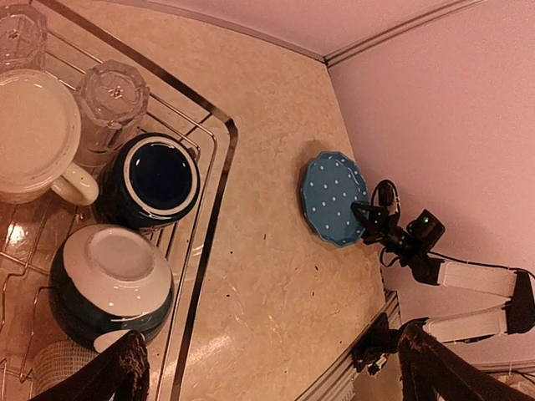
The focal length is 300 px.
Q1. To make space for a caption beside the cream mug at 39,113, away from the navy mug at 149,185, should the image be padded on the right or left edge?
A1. left

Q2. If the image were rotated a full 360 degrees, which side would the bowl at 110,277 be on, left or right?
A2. left

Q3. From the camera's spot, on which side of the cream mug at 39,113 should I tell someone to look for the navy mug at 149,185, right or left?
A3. right

